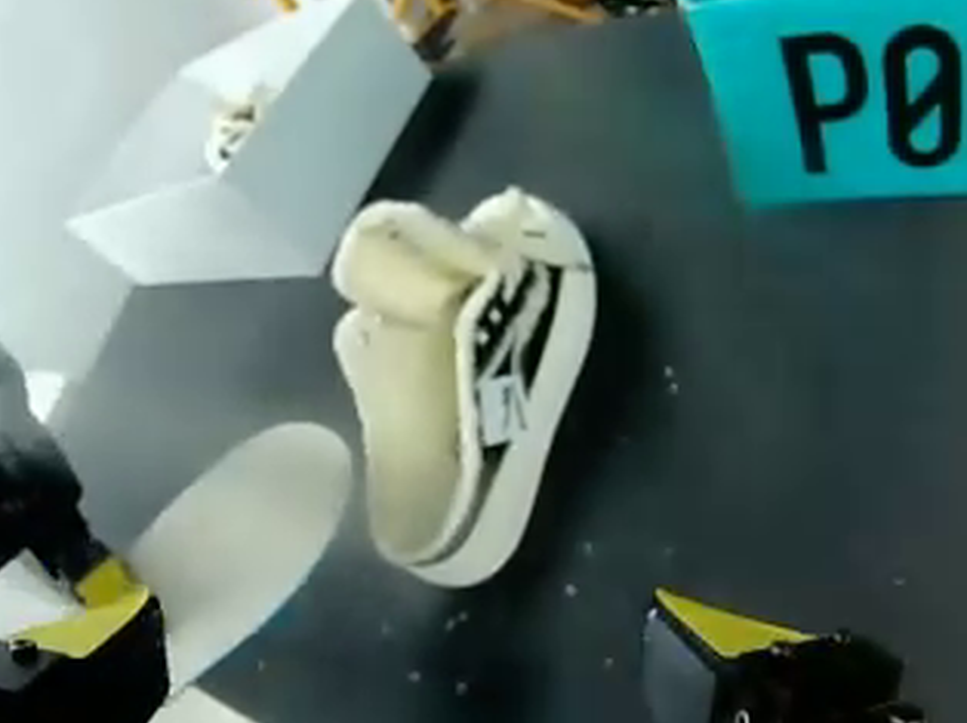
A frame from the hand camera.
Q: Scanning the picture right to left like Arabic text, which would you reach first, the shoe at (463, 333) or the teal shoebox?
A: the teal shoebox
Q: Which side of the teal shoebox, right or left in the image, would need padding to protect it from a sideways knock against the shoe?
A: left
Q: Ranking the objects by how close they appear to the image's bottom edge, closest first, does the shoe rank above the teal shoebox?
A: yes
